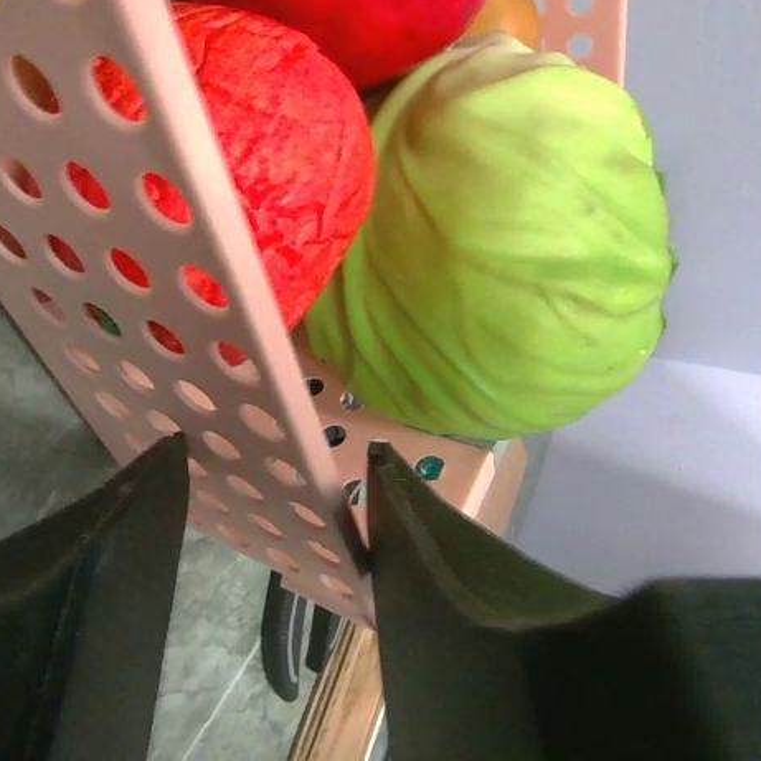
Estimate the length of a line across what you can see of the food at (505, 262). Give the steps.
Actual span: about 8.6 cm
Endpoints: (447, 433), (574, 63)
Apparent span = sqrt((574 - 447)^2 + (433 - 63)^2) = 391 px
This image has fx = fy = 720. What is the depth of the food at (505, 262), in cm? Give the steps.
Depth = focal length * actual span / apparent span = 720 * 8.6 / 391 = 15.8 cm
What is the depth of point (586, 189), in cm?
14.6
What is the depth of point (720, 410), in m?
0.669
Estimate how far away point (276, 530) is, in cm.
15.9
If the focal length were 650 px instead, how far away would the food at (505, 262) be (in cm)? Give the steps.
Depth = focal length * actual span / apparent span = 650 * 8.6 / 391 = 14.3 cm
